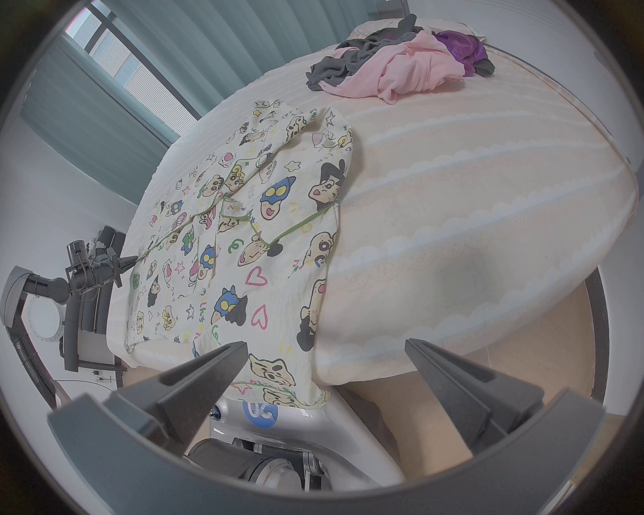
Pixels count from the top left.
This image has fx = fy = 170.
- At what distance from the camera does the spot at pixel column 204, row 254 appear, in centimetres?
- It's roughly 22.9 centimetres from the lens.
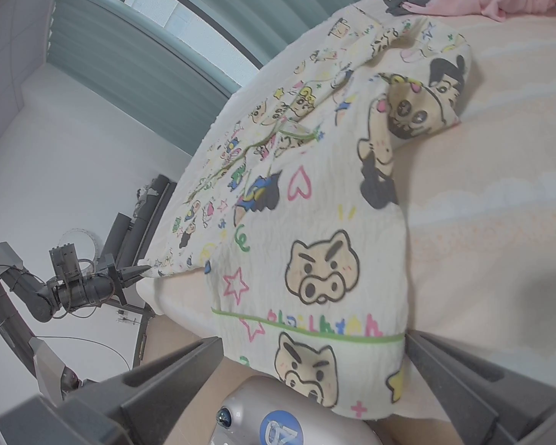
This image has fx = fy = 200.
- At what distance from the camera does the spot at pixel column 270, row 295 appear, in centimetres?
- It's roughly 12.7 centimetres from the lens.
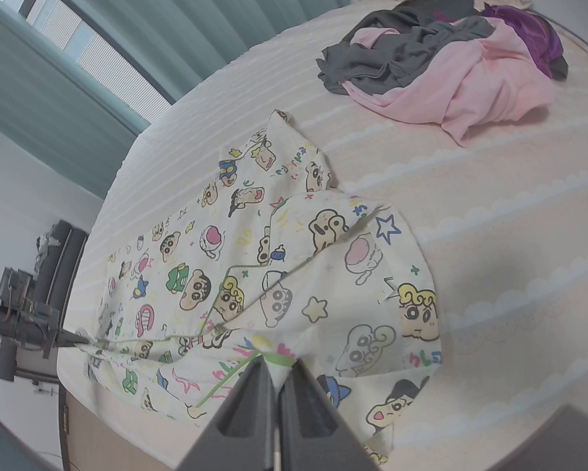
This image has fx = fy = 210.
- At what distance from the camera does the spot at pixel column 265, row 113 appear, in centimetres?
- It's roughly 39.3 centimetres from the lens.
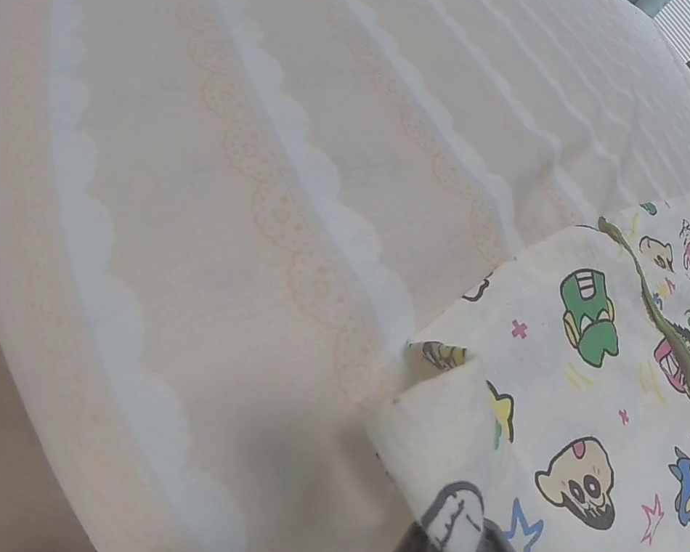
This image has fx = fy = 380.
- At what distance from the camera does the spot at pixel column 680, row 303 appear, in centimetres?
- It's roughly 18.8 centimetres from the lens.
